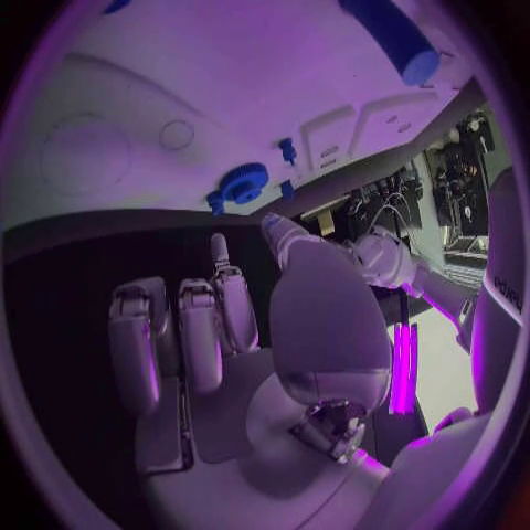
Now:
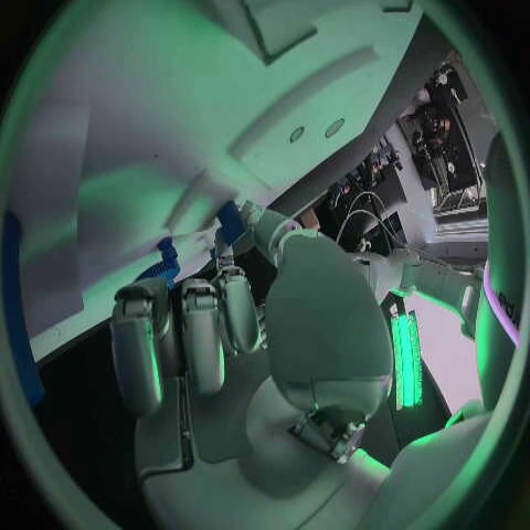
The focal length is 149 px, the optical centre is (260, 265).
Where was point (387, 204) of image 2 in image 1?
[403, 225]
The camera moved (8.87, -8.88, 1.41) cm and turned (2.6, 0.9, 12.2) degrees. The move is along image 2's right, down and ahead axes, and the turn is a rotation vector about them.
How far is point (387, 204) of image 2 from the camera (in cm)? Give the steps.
Match in image 1: (403, 225)
Lens distortion: too large to triangulate
Estimated depth: about 103.4 cm
